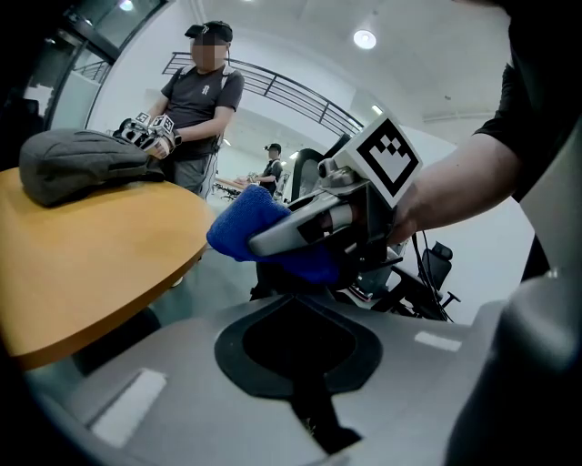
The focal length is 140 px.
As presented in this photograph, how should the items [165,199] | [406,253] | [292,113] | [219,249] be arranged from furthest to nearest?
[292,113] → [406,253] → [165,199] → [219,249]

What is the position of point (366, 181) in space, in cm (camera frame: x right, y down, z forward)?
(6.0, -3.8, 10.0)

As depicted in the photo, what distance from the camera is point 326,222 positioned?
120 mm

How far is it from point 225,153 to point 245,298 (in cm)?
469.5

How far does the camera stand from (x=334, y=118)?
304.2 centimetres

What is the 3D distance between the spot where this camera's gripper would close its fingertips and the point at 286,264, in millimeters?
39

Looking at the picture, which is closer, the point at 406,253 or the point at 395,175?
the point at 395,175

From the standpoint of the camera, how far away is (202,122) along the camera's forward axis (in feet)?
1.804

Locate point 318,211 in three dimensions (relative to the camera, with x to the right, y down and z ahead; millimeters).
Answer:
(22, -15, 115)

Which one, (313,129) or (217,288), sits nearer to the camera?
(217,288)

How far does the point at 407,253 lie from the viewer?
1705mm

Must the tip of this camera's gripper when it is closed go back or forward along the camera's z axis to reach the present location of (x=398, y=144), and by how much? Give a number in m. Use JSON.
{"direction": "back", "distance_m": 0.021}

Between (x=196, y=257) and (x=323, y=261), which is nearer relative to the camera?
(x=323, y=261)

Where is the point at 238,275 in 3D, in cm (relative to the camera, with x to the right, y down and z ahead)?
(-53.2, 45.8, 126.3)

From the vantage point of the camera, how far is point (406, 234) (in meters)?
0.132

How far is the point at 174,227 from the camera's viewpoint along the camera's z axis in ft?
0.801

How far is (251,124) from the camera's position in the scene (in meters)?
3.081

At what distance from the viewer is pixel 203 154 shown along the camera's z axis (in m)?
0.642

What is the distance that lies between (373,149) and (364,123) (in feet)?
16.250

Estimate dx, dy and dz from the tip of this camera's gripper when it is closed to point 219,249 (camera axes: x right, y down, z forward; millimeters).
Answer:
(-85, -31, 24)

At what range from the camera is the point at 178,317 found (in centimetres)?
61.8

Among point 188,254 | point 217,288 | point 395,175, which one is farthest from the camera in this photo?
point 217,288

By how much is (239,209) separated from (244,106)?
3.802 metres

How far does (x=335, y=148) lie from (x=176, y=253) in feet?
1.925

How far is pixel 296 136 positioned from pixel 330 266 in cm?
387.5

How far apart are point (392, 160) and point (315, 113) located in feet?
13.332

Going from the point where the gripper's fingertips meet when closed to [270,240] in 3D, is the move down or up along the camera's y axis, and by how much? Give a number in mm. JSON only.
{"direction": "up", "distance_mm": 42}
